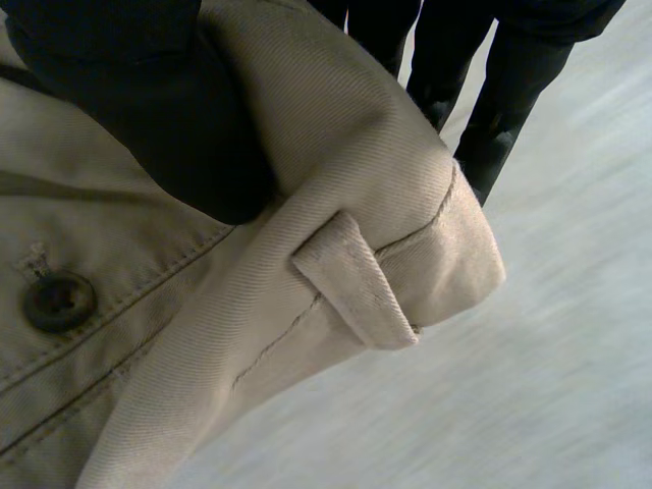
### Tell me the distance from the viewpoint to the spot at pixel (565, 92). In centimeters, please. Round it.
65 centimeters

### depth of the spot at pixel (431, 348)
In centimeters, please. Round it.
52 centimeters

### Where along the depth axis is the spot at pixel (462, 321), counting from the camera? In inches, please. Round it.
21 inches

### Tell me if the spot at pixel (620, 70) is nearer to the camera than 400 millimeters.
no

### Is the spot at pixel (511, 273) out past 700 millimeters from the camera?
no

